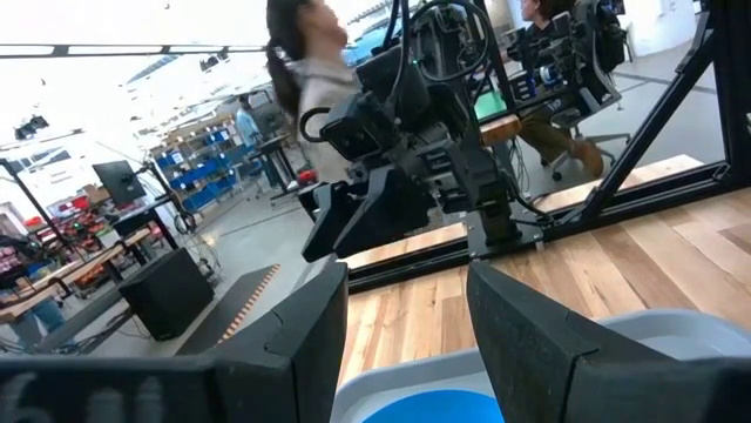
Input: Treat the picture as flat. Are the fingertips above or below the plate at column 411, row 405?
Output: Above.
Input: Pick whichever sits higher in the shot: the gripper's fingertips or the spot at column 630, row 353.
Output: The gripper's fingertips.
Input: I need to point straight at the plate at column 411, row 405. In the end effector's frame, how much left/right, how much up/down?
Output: Right 1.1 in; down 11.9 in.
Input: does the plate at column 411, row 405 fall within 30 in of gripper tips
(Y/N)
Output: Y.
